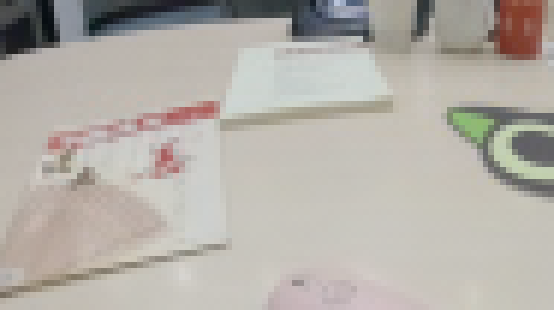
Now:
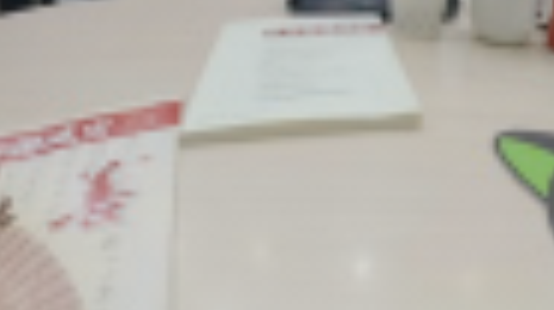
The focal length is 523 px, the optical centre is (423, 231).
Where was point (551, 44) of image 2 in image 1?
[500, 49]
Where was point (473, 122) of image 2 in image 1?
[434, 104]
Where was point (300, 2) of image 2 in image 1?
[300, 30]
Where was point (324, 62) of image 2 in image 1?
[322, 71]
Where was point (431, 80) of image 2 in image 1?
[403, 79]
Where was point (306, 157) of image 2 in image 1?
[313, 130]
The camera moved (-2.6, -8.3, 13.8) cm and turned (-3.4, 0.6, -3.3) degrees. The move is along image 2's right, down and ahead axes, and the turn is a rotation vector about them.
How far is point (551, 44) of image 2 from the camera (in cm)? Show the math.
In image 1: (500, 49)
Lens distortion: too large to triangulate
Depth ≈ 53.9 cm
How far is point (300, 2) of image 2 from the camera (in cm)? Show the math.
In image 1: (300, 30)
Lens distortion: too large to triangulate
Depth ≈ 57.0 cm
